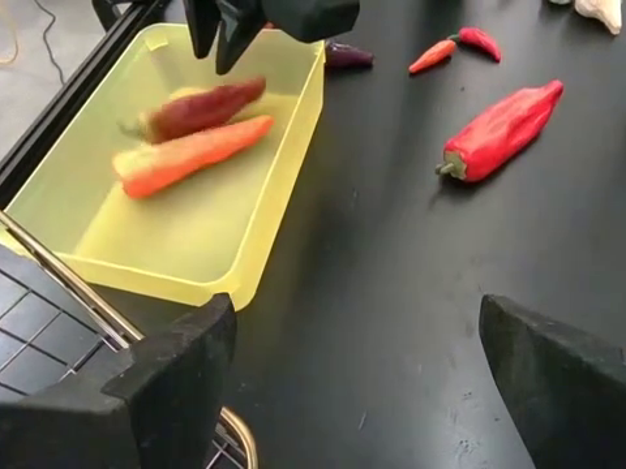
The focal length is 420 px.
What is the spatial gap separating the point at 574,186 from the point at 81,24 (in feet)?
8.647

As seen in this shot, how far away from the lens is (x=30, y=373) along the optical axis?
31.2 cm

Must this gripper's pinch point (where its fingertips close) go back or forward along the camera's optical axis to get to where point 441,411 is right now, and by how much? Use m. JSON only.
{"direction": "forward", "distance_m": 0.153}

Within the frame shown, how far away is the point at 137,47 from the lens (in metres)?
0.406

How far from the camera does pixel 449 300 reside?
0.300 metres

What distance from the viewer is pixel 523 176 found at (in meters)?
0.346

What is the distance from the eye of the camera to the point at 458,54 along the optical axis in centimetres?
43.4

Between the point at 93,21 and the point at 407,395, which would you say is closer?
the point at 407,395

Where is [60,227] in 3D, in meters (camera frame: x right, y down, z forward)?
(-0.205, -0.006, 0.345)

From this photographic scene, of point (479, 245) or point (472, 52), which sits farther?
point (472, 52)

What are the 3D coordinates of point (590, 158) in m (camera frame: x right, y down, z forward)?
(0.232, -0.064, 0.347)

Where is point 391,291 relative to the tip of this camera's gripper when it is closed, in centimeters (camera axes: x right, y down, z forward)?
(4.6, 2.2, 20.0)

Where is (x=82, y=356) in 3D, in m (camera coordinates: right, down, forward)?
(-0.169, 0.090, 0.311)

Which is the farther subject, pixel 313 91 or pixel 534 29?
pixel 534 29

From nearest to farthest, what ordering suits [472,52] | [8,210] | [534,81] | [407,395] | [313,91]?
[407,395], [8,210], [313,91], [534,81], [472,52]

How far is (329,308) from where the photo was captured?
12.16 inches

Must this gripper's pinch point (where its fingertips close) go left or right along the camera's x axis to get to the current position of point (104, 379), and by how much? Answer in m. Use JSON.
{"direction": "left", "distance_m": 0.044}

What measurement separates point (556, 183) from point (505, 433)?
0.661 ft

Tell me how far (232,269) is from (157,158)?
16.0 centimetres

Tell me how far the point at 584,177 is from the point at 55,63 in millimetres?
2433

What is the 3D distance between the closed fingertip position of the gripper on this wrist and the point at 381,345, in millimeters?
192

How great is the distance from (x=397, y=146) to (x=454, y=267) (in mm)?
128

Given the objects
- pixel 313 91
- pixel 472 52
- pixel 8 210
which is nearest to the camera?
pixel 8 210

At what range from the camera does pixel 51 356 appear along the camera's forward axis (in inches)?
12.37

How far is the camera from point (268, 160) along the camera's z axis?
0.389m

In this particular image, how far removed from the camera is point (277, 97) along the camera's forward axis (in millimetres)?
431

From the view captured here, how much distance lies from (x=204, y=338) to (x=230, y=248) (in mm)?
265
